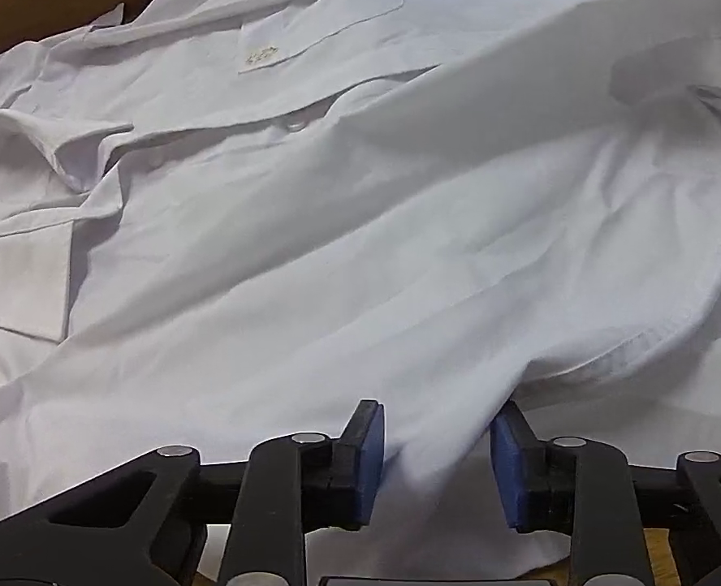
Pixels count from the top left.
* **lens-to-spot at (222, 144) distance:** 32.5 cm
* **depth at the spot at (643, 223):** 21.6 cm
* **the spot at (241, 385) camera distance:** 20.5 cm
* **camera depth of the spot at (25, 578):** 6.0 cm
* **3D dist the spot at (241, 385) to the spot at (25, 578):** 14.4 cm
* **more distant of the spot at (509, 389) / the spot at (291, 69):** The spot at (291, 69)
* **distance between the spot at (232, 428) and the spot at (643, 223):** 16.7 cm
* **Euclidean distance the spot at (291, 69) to the spot at (222, 144):** 7.3 cm
